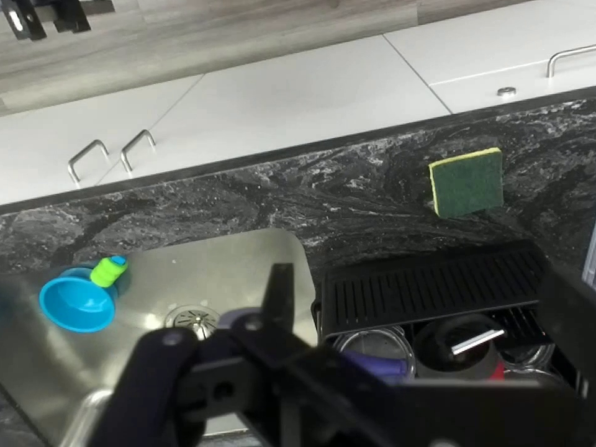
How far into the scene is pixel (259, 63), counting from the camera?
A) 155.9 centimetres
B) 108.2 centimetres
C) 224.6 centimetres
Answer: B
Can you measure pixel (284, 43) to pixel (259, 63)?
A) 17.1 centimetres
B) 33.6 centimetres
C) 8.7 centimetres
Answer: C
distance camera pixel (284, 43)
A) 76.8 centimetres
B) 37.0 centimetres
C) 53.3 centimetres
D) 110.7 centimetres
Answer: D
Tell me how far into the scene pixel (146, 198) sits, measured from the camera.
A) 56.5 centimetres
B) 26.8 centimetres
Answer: A
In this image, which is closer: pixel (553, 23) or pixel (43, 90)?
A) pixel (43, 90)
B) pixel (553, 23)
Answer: B
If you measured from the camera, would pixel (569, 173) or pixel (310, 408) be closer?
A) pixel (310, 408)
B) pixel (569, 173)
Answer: A
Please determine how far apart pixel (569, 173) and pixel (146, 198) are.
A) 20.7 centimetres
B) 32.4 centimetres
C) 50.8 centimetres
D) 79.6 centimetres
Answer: C
